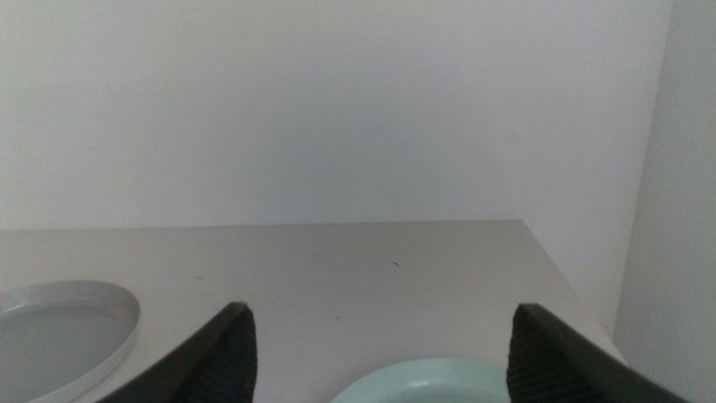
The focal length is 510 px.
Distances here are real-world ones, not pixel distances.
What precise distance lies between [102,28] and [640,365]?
0.78 meters

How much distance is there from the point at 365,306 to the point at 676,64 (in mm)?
449

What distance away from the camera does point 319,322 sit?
46.2cm

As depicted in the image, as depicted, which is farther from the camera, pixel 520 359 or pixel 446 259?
pixel 446 259

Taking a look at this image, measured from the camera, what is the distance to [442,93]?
0.61m

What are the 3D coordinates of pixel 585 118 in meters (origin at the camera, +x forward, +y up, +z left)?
(0.624, 0.101, -0.279)

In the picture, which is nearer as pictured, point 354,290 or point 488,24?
point 354,290

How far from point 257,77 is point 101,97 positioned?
19.6 centimetres

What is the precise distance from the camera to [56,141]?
64.7 cm

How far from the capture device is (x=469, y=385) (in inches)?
14.28

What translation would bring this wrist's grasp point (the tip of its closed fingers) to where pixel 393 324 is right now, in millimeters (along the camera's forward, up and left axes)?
(340, -80, -25)

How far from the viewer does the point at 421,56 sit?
1.963ft

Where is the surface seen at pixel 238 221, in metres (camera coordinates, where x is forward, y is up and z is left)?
(0.678, -0.027, 0.160)

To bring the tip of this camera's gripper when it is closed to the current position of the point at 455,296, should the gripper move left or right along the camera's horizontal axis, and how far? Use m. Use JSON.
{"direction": "right", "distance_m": 0.090}

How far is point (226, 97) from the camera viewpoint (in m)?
0.62

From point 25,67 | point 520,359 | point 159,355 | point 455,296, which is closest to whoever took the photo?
point 520,359

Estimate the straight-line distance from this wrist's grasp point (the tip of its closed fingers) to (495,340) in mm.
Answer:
344

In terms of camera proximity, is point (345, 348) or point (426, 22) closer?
point (345, 348)

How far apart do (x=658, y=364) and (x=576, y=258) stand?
0.16m

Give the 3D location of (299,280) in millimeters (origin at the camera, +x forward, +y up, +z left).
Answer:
(533, -84, 62)

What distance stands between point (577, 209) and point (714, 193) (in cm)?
16.5

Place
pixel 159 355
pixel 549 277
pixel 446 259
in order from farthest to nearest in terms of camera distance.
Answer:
pixel 446 259, pixel 549 277, pixel 159 355

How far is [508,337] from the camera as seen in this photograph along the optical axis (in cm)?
43.6

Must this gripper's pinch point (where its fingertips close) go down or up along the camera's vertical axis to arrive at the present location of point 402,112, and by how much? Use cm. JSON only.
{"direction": "up", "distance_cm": 14.0}

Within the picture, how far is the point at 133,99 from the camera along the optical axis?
62.2cm

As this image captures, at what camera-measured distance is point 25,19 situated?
0.59 meters

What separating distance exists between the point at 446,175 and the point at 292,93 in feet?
0.72
